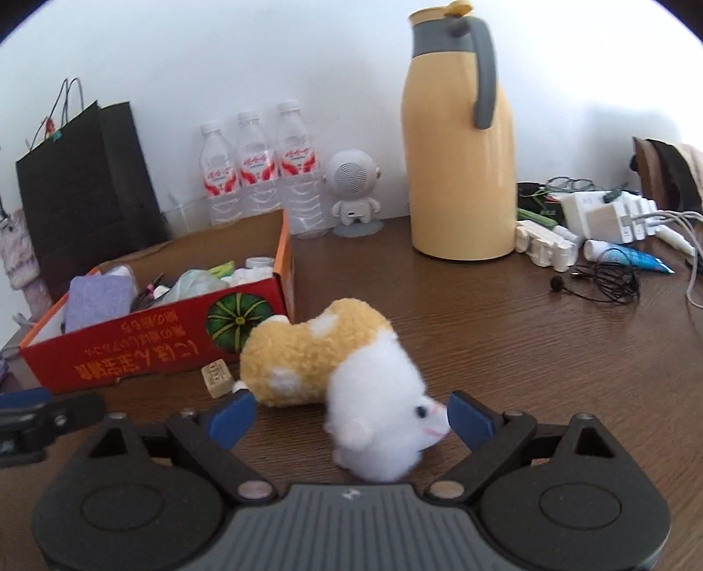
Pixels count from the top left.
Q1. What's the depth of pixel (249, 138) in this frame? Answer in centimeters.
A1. 42.9 centimeters

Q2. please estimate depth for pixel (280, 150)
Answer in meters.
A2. 0.439 meters

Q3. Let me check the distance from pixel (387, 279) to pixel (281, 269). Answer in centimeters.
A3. 14.8 centimeters

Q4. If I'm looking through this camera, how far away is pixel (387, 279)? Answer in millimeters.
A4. 364 millimeters

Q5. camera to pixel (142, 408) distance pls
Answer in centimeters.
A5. 23.2 centimeters

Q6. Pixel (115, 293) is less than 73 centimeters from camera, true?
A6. yes

